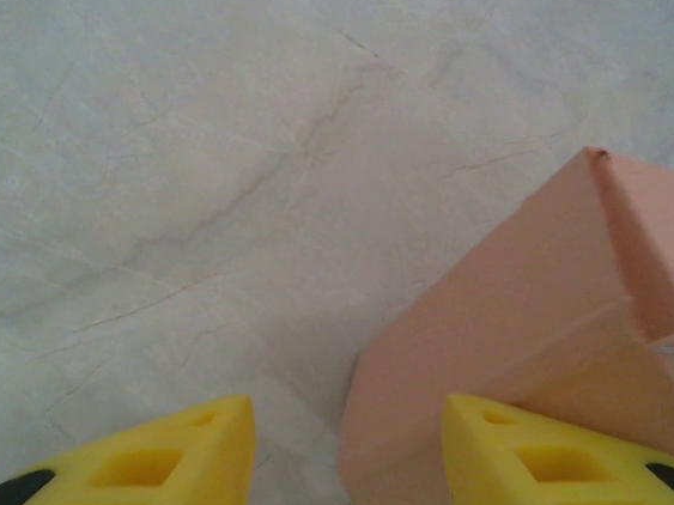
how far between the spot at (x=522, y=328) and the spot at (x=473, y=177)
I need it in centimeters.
Estimated: 14.3 centimeters.

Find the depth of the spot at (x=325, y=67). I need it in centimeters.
It's 19.7 centimeters away.

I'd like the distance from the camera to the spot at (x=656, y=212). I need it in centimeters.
Depth: 8.4 centimeters.

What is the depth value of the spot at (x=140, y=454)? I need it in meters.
0.072 meters from the camera.

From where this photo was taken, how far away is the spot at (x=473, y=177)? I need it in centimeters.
The camera is 22.0 centimeters from the spot at (x=473, y=177).

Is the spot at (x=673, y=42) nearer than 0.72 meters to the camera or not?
Yes.

